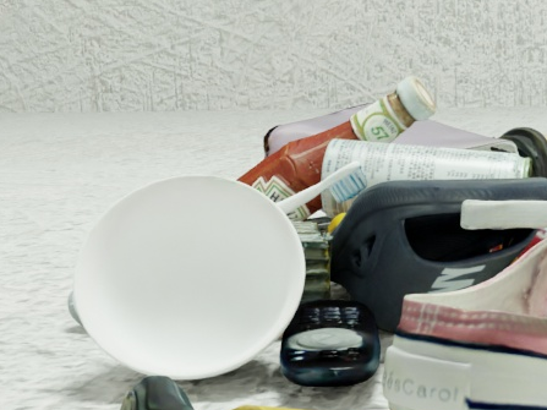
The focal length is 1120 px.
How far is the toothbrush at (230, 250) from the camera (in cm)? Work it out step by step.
Edge pixels: (73, 316), (358, 164)
Real size parallel to the image plane ~ 18.9 cm
Size in the image = sqrt((358 - 73)**2 + (316 - 164)**2) = 323 px
Depth = focal length * real size / size in the image = 1120 * 18.9 / 323 = 65.5 cm
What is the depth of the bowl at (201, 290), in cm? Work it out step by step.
Edge pixels: (71, 283), (304, 283)
Real size parallel to the image plane ~ 12.6 cm
Size in the image = 304 - 71 = 233 px
Depth = focal length * real size / size in the image = 1120 * 12.6 / 233 = 60.6 cm
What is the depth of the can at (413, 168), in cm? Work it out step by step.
Edge pixels: (321, 201), (530, 160)
Real size parallel to the image plane ~ 15.3 cm
Size in the image = sqrt((530 - 321)**2 + (201 - 160)**2) = 213 px
Depth = focal length * real size / size in the image = 1120 * 15.3 / 213 = 80.5 cm
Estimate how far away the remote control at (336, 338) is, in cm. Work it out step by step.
Edge pixels: (280, 343), (380, 343)
Real size parallel to the image plane ~ 5.3 cm
Size in the image = 380 - 280 = 100 px
Depth = focal length * real size / size in the image = 1120 * 5.3 / 100 = 59.4 cm
